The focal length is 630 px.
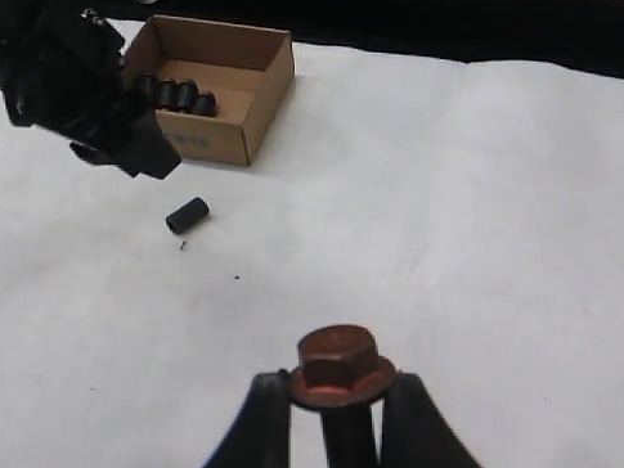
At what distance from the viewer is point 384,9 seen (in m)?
0.710

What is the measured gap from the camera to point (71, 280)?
48.8 cm

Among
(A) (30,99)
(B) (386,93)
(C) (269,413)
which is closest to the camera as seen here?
(C) (269,413)

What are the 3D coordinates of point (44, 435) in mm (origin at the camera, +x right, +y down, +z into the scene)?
(-172, 130, 418)

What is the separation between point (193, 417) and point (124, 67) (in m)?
0.356

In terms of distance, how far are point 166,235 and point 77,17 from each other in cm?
21.3

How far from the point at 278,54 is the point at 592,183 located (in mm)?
297

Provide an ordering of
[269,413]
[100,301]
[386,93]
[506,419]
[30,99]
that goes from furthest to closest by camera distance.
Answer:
1. [386,93]
2. [100,301]
3. [506,419]
4. [30,99]
5. [269,413]

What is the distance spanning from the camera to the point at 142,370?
44.1cm

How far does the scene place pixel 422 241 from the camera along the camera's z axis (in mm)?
493

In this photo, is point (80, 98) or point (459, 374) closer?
point (80, 98)

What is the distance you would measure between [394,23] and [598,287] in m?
0.399

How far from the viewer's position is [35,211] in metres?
0.531

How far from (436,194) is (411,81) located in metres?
0.143

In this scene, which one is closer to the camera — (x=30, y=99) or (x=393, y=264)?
(x=30, y=99)

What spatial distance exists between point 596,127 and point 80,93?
1.418ft

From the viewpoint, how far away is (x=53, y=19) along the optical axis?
32.0cm

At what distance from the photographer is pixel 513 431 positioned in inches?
15.78

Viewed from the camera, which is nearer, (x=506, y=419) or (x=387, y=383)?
(x=387, y=383)

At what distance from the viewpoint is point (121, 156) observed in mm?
386

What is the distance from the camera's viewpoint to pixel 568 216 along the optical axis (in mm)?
499

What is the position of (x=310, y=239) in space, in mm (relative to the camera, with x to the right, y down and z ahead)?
(-1, 5, 499)

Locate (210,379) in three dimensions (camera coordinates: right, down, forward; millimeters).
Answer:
(-69, 99, 434)
